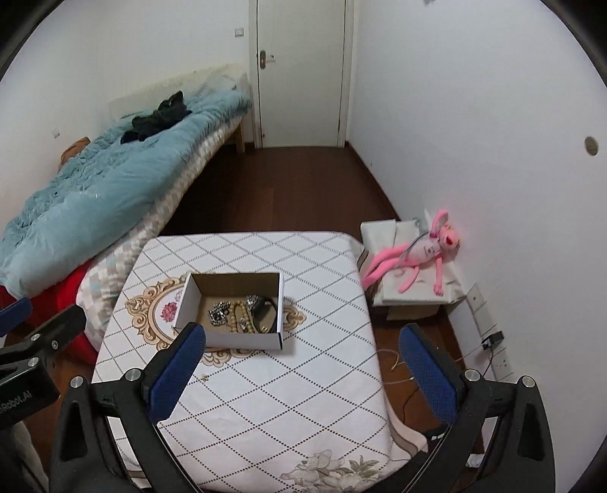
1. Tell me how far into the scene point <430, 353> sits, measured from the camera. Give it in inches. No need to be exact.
3 in
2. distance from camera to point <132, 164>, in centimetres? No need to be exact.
60 cm
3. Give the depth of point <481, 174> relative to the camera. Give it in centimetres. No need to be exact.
56 cm
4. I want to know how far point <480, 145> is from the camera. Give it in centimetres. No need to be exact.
53 cm
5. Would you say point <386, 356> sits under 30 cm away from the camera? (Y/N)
N
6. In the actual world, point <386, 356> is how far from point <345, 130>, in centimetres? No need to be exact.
212 cm
